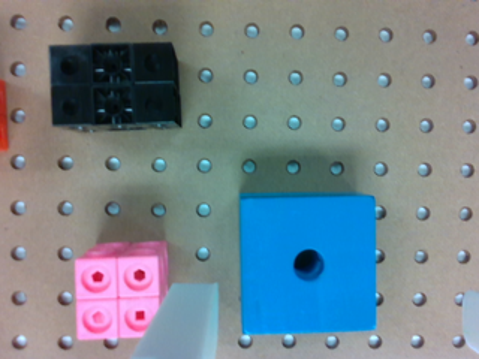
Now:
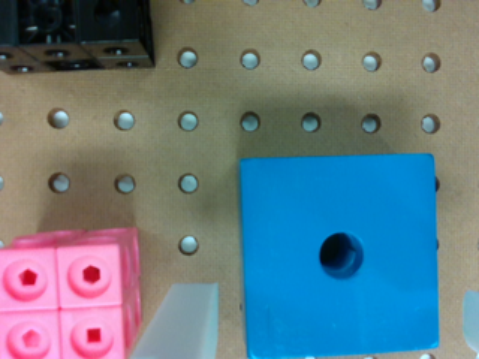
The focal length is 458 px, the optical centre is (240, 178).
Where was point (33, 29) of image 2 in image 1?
[102, 111]
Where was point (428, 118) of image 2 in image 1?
[380, 164]
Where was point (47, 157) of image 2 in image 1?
[104, 190]
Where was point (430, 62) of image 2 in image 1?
[382, 123]
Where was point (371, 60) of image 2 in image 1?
[339, 122]
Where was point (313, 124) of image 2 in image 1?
[295, 168]
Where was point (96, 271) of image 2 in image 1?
[142, 273]
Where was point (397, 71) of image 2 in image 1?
[356, 130]
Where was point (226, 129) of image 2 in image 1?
[231, 171]
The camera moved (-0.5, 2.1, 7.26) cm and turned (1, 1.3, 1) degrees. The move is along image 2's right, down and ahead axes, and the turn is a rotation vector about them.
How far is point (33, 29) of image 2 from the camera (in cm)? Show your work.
Match in image 1: (102, 111)
Lens distortion: small
Without the rotation = (102, 111) rotated by (-1, -1.3, -1) degrees = (90, 121)
Shift in y = 121 - 29 = 92 px
Pixels from centre = 121 - 178 = -57 px
Depth = (focal length * move down - pixels from centre * move ahead) / shift = (458 * 2.1 - (-57) * 7.26) / 92 = (961.8 - (-413.82)) / 92 = 1375.62 / 92 = 15.0 cm
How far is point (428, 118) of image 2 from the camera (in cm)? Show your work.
Match in image 1: (380, 164)
Lens distortion: small
Without the rotation = (380, 164) rotated by (-1, -1.3, -1) degrees = (368, 170)
Shift in x = 368 - 428 = -60 px
Pixels from centre = 368 - 240 = 128 px
Depth = (focal length * move right - pixels from centre * move ahead) / shift = (458 * (-0.5) - 128 * 7.26) / (-60) = (-229 - 929.28) / (-60) = -1158.28 / (-60) = 19.3 cm
